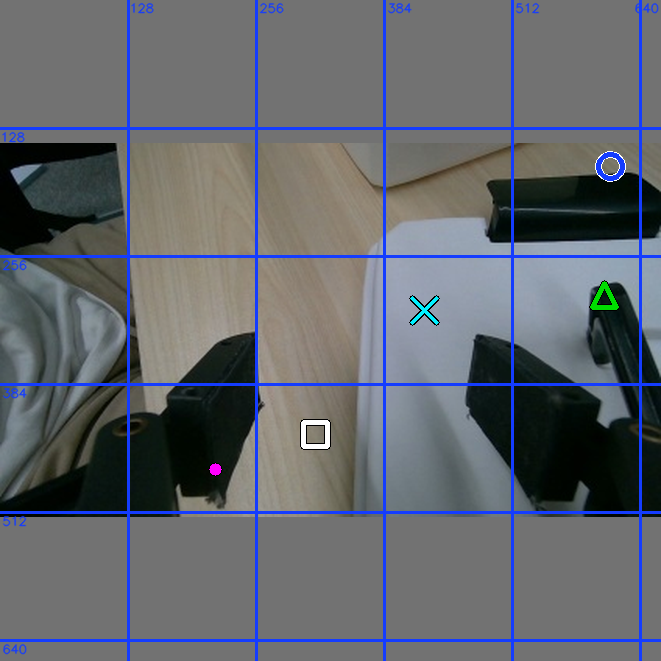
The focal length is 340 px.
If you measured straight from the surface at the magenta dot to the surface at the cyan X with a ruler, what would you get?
4.2 inches
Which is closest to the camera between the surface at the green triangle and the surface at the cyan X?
The surface at the green triangle
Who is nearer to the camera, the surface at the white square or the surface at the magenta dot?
The surface at the magenta dot
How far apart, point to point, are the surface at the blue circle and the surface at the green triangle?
6.6 inches
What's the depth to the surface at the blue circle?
8.0 inches
